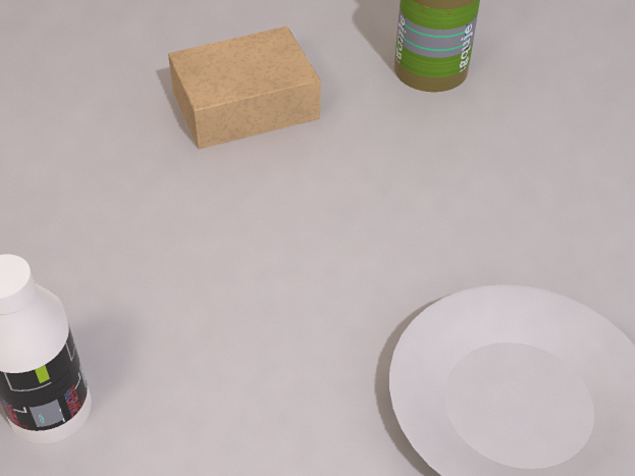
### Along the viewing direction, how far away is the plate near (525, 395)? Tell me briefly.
Close to 0.582 m.

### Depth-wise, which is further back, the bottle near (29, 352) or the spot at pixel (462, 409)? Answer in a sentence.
My answer is the spot at pixel (462, 409).

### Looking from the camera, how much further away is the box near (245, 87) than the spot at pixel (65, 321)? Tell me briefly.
Something like 0.208 m.

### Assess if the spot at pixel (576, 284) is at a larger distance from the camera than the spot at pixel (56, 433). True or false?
True.

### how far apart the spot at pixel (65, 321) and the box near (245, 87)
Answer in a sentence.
I'd say 0.277 m.

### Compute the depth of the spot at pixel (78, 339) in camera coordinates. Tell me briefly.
Roughly 0.609 m.

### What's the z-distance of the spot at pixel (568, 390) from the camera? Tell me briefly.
Approximately 0.585 m.

